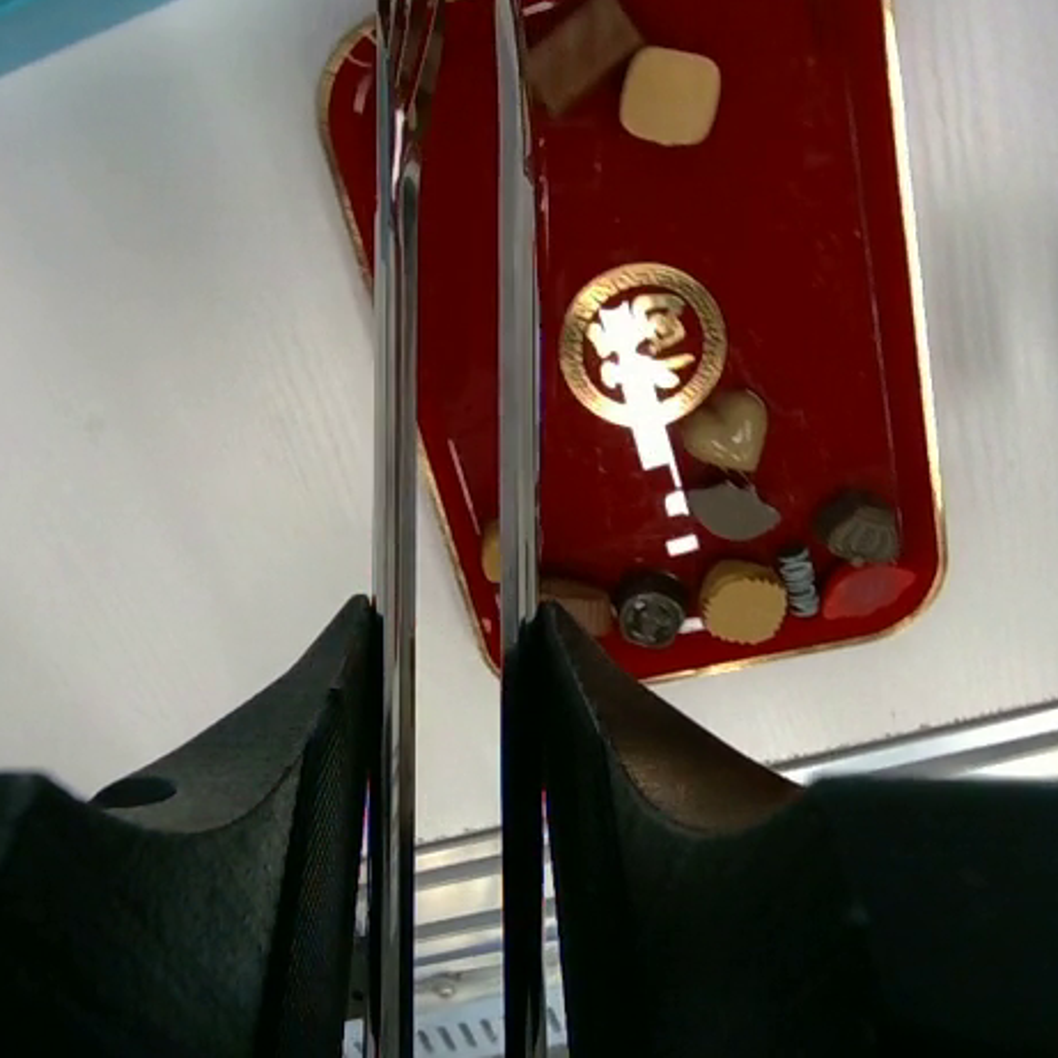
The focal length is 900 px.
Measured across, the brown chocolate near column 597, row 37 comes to 20 millimeters.
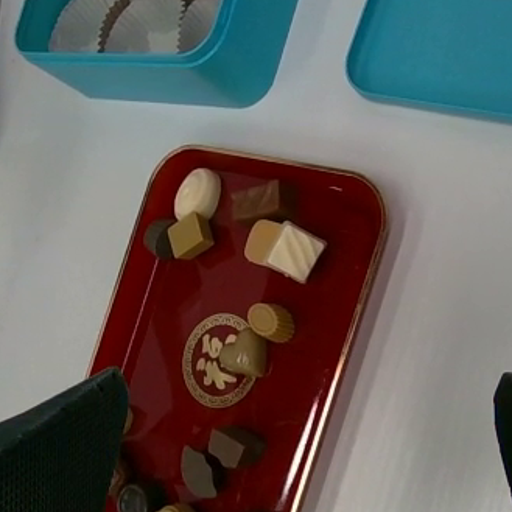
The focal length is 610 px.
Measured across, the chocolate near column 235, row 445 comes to 28 millimeters.
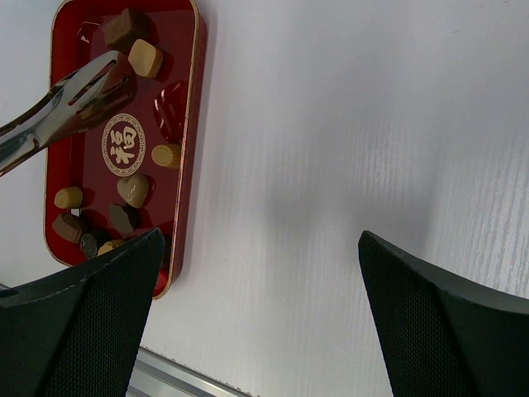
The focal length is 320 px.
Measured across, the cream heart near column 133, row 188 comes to 28 millimeters.
